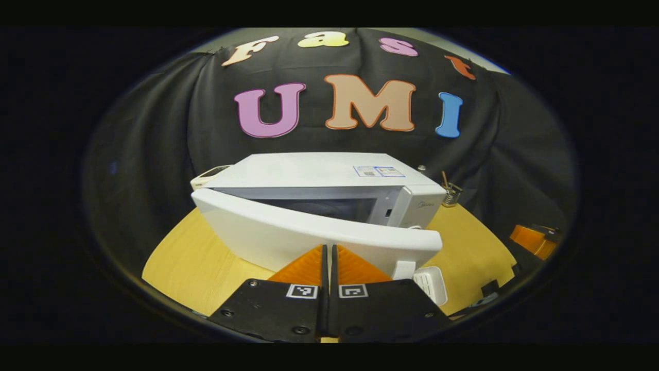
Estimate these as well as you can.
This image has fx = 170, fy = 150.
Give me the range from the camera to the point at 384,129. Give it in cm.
about 56.5cm
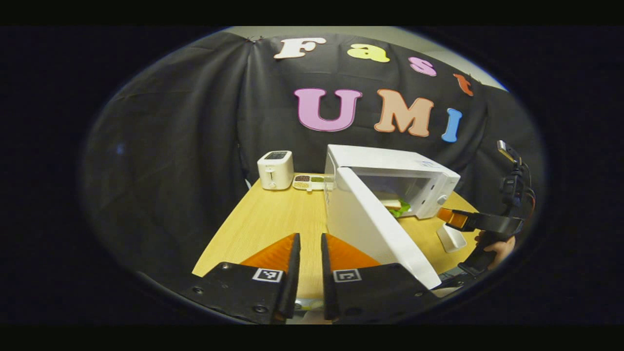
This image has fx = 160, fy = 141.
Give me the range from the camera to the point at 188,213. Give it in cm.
about 47.2cm
